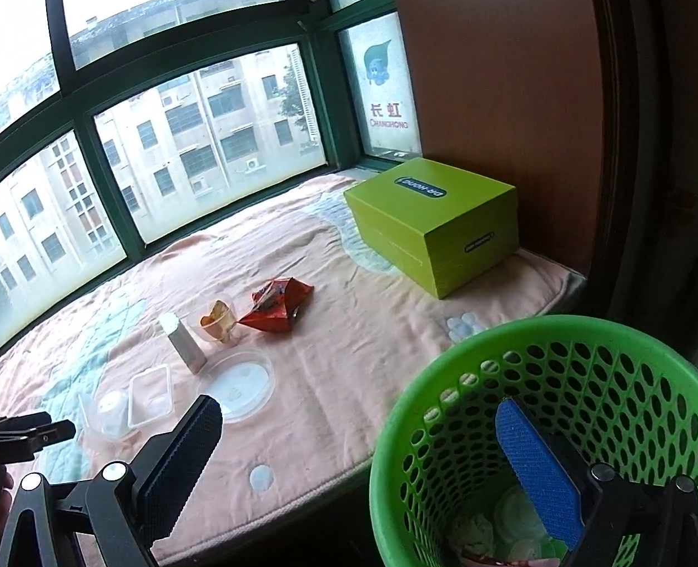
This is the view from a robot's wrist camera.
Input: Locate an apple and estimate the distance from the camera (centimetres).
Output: Apple not found
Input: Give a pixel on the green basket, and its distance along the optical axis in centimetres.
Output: [578, 344], 25 centimeters
